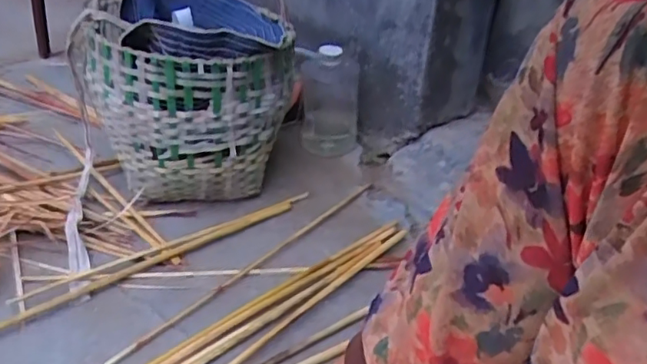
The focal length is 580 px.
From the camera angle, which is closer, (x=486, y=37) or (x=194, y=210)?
(x=194, y=210)

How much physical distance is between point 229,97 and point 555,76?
1.988 feet

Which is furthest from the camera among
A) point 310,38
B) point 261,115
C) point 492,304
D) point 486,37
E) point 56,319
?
point 310,38

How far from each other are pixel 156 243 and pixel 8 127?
43.9 cm

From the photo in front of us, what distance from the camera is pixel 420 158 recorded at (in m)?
0.97

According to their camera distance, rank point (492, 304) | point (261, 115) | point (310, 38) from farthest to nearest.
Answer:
point (310, 38) → point (261, 115) → point (492, 304)

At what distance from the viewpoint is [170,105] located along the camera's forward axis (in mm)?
758

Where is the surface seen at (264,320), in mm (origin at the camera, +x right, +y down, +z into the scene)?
(-71, 167, 697)

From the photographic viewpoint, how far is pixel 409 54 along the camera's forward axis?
3.041 feet

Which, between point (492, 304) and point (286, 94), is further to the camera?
point (286, 94)

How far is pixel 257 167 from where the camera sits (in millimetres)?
871

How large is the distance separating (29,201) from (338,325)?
0.47 m

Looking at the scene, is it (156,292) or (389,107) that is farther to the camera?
(389,107)

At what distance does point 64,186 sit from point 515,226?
2.602 feet

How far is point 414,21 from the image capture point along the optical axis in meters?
0.90

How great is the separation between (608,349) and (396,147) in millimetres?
833

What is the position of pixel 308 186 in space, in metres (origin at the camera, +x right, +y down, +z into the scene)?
(-0.024, 0.007, 0.945)

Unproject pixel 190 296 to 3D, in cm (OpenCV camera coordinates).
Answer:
(-16.6, 14.2, 72.2)

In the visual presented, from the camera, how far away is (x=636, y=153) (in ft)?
0.61

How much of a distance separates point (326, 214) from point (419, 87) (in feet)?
0.84

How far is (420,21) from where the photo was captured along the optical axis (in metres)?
0.89

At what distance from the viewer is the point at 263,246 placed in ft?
2.66

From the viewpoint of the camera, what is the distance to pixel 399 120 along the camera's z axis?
3.258 feet
